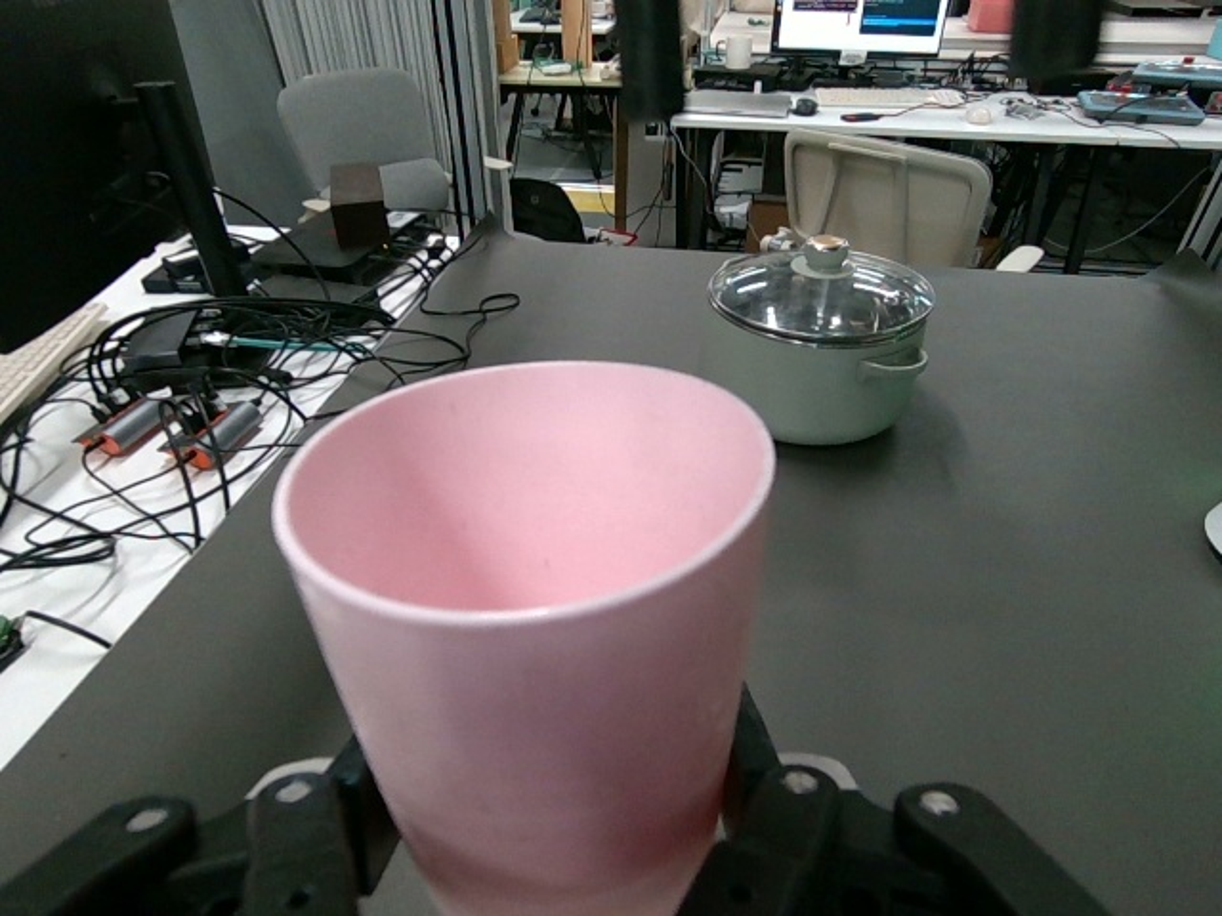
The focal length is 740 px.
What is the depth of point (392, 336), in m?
1.007
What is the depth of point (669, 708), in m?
0.090
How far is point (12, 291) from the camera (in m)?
0.693
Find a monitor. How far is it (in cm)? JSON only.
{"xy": [913, 29], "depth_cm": 230.8}
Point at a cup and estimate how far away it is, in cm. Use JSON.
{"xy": [524, 544], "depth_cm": 14.7}
